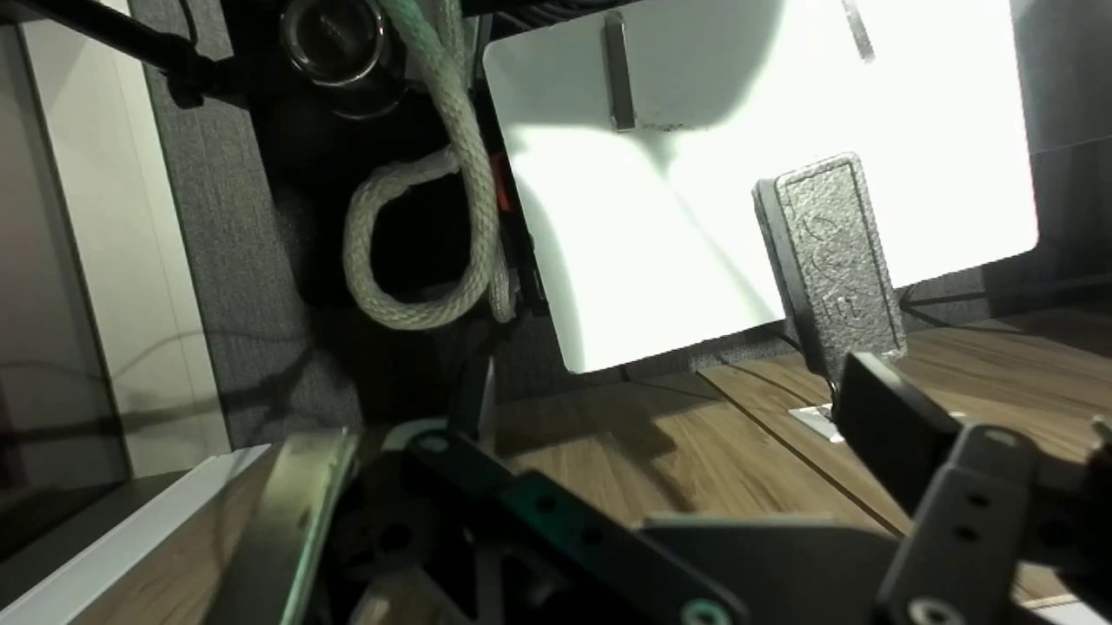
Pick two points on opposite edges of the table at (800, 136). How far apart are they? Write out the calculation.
Real span ≈ 29.8 cm
Edge pixels: (523, 211), (1017, 79)
Span in the image = √((1017 - 523)² + (211 - 79)²) = 511 px
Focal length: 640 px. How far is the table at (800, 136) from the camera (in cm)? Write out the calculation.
Distance = focal length · real span / span in the image = 640 · 29.8 / 511 = 37.3 cm
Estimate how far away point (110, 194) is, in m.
1.270
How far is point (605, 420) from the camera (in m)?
1.124
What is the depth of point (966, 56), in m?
0.368
